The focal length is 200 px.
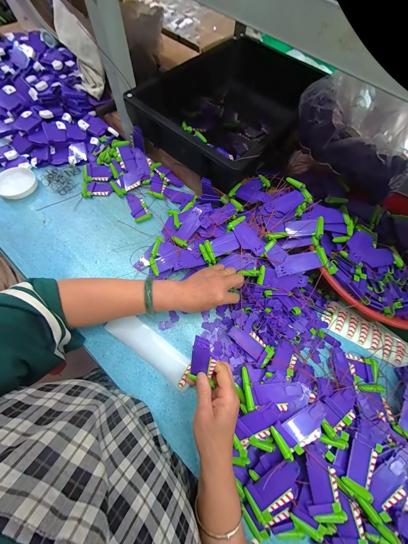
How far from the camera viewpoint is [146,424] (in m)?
0.312

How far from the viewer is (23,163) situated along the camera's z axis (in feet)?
1.716

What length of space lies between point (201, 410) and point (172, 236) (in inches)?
12.81

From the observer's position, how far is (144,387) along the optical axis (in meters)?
0.359

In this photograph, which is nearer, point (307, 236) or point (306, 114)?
point (307, 236)

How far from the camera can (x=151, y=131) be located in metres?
0.454

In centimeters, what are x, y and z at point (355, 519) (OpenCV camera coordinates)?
(21.4, 34.9, 28.1)

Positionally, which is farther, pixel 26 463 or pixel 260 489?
pixel 260 489

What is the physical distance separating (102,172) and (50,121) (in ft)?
0.686

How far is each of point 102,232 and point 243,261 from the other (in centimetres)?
33.8

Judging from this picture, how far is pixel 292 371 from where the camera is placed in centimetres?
35.0

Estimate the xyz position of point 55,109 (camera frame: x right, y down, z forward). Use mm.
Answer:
(-408, -446, 548)

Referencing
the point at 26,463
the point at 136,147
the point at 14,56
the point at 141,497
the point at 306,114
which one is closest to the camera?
the point at 26,463

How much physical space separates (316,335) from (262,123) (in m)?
0.554

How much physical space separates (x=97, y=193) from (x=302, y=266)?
20.10 inches

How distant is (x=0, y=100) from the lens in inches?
21.84

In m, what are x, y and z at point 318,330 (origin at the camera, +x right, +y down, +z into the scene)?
(0.234, 0.120, 0.407)

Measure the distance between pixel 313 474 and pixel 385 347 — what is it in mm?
274

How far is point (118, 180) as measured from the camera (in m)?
0.501

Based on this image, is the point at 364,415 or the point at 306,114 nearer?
the point at 364,415

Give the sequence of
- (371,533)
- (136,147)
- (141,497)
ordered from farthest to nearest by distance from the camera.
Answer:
(136,147) > (371,533) > (141,497)

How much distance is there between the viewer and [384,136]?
15.63 inches

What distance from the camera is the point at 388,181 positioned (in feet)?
1.260
